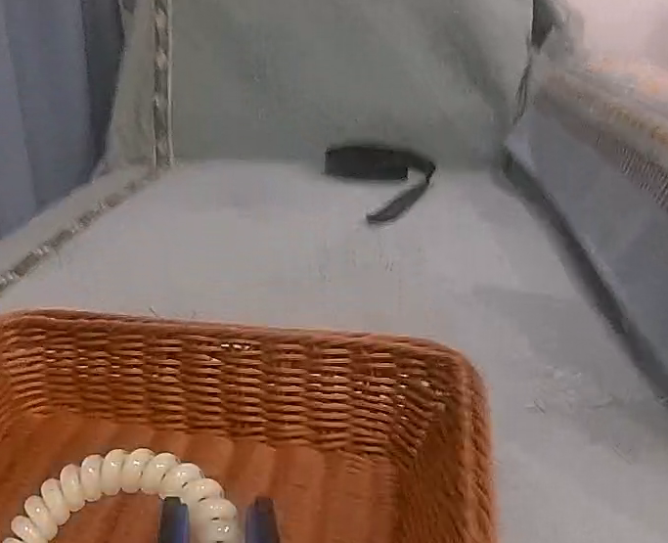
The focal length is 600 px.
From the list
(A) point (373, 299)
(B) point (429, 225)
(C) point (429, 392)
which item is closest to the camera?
(C) point (429, 392)

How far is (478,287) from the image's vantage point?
0.563 m

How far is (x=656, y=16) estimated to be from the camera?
1110 mm

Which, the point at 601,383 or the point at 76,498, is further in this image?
the point at 601,383

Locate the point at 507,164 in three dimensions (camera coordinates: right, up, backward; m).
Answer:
(0.309, 0.194, -1.031)

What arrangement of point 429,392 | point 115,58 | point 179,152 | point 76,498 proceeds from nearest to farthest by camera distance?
point 76,498 < point 429,392 < point 179,152 < point 115,58

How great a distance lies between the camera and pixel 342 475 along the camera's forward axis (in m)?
0.293

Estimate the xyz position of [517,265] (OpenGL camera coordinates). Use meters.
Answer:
(0.200, 0.011, -0.637)

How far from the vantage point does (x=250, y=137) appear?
1072 mm

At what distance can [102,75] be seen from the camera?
1.133 meters

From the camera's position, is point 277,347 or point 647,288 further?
point 647,288

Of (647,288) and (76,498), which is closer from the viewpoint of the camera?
(76,498)

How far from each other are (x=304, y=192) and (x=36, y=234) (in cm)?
37.2

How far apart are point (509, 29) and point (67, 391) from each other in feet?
3.247

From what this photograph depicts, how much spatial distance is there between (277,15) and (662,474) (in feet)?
3.167

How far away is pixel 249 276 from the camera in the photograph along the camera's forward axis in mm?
560

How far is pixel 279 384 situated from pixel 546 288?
372mm

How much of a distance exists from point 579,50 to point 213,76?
67.4 centimetres

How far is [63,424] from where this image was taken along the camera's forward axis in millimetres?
319

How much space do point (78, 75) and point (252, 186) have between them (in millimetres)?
483

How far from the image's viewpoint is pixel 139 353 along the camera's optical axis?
1.069 feet

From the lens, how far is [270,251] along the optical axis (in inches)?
24.51

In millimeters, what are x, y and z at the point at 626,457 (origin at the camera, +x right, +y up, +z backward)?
(195, -109, -346)
